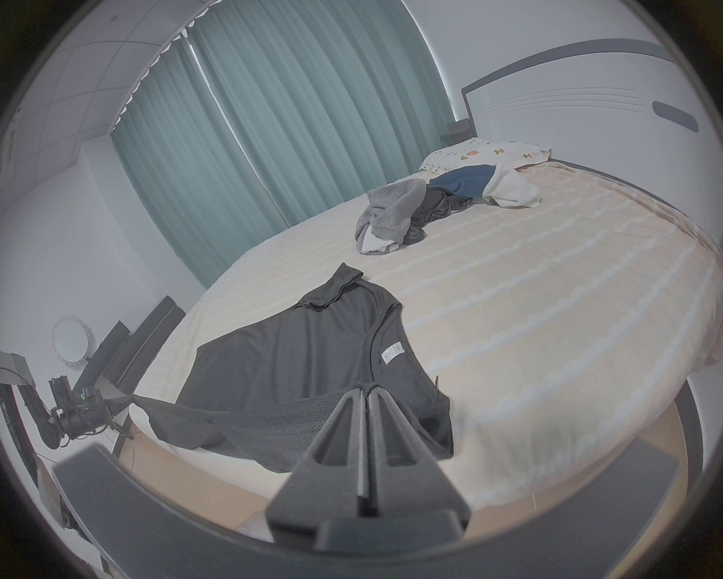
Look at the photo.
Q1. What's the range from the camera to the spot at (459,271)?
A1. about 12.8 inches

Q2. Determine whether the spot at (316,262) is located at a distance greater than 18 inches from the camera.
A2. yep

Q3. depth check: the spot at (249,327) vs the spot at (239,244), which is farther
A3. the spot at (239,244)

